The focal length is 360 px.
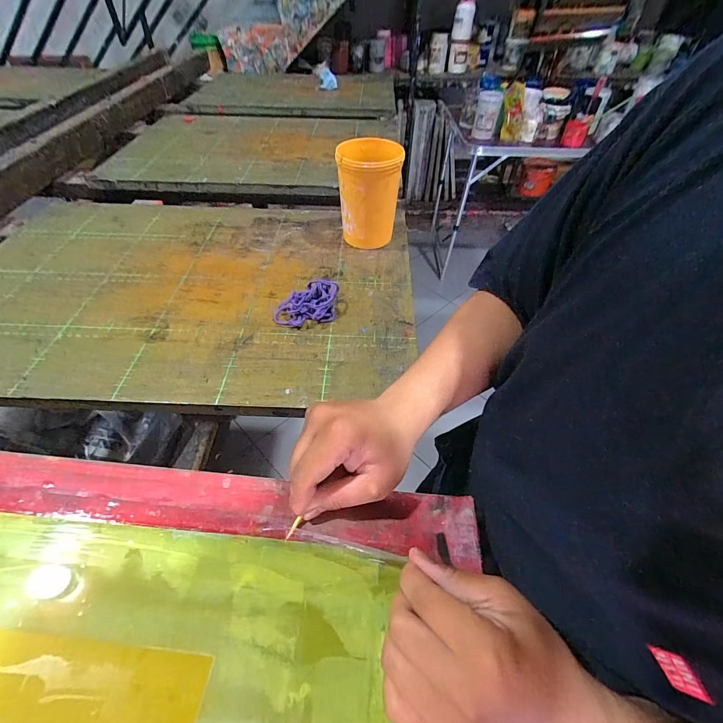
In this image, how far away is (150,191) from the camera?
28.41 inches

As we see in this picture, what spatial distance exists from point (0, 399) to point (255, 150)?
693 mm

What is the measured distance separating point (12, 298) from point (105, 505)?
388 mm

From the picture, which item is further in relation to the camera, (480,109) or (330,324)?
(480,109)

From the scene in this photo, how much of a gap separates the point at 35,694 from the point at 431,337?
1.849m

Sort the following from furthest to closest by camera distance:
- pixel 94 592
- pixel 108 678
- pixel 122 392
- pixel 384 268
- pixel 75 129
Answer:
pixel 75 129 > pixel 384 268 > pixel 122 392 > pixel 94 592 > pixel 108 678

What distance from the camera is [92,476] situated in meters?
0.257

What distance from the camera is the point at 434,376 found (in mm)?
295

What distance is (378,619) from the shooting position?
215mm

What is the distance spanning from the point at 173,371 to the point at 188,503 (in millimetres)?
174

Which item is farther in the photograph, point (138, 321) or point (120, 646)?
point (138, 321)

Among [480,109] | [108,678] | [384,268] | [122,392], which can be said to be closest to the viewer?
[108,678]

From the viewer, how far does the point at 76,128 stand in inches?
32.54

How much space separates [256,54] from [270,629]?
2778 mm

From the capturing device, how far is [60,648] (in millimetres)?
196

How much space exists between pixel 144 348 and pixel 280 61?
2.591 metres

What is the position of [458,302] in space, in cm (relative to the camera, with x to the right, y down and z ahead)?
(57.3, -35.1, 212.1)

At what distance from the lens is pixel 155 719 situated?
0.181 m

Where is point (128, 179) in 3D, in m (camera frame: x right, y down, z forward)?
(-0.460, -0.358, 0.706)

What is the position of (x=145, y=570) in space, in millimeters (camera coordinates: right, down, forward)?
(-134, 130, 223)

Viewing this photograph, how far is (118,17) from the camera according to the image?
1.908 m

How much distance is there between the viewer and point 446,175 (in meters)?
2.427

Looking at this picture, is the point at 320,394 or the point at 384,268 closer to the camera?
the point at 320,394
